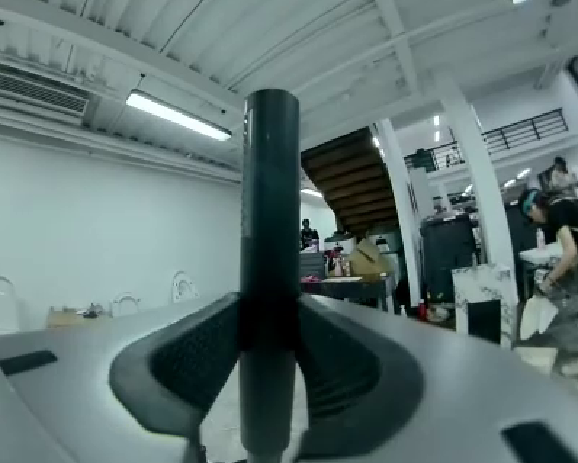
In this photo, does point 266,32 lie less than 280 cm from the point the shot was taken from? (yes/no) Yes
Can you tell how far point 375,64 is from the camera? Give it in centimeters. It's roughly 169.6 cm from the lens.
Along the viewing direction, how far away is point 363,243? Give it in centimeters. Maybe 256.7 cm.
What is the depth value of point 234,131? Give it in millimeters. That's 2634 mm.
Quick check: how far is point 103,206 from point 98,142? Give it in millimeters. Looks like 766 mm.
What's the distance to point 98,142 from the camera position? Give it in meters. 1.714 m.
